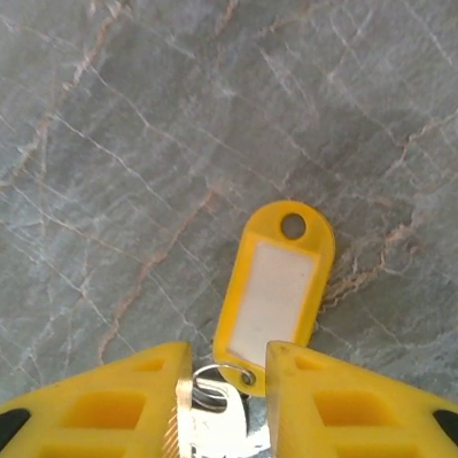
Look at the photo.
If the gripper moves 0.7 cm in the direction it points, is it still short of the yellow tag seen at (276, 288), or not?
Yes.
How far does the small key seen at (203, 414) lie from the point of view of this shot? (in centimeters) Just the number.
12
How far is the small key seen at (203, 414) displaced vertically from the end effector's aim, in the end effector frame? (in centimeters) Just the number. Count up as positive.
-3
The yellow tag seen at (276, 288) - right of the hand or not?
Yes.
